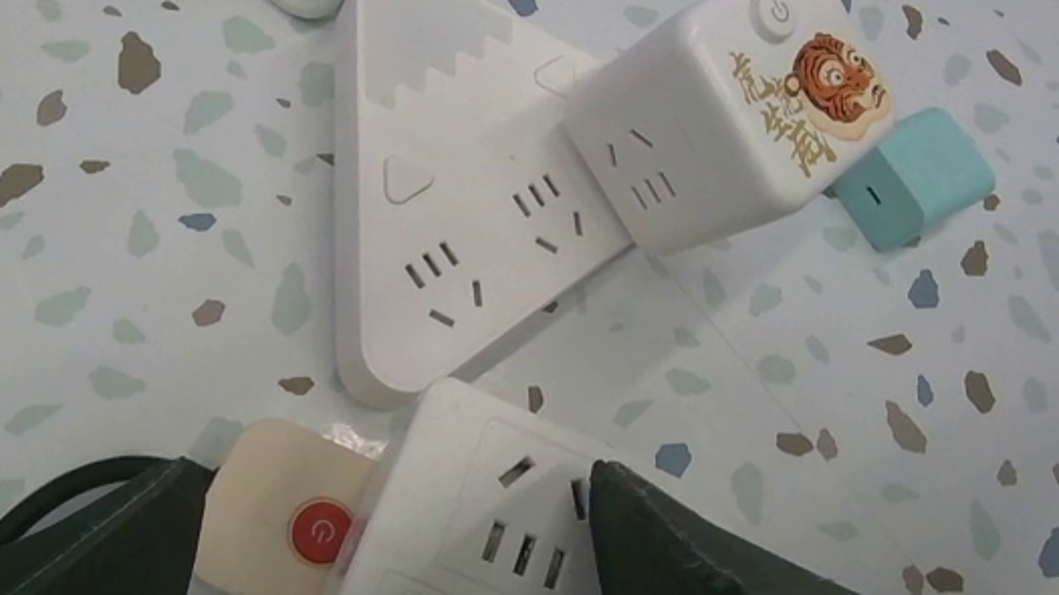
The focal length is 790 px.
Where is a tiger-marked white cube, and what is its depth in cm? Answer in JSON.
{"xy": [727, 99], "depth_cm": 18.5}
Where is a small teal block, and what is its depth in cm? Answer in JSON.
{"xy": [910, 192], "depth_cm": 28.1}
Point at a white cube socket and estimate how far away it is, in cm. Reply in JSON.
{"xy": [485, 593], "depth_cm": 14.3}
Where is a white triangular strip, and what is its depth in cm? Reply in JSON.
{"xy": [434, 220], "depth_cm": 22.7}
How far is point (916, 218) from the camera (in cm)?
28.3
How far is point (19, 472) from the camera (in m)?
0.217
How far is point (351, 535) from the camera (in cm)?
16.1
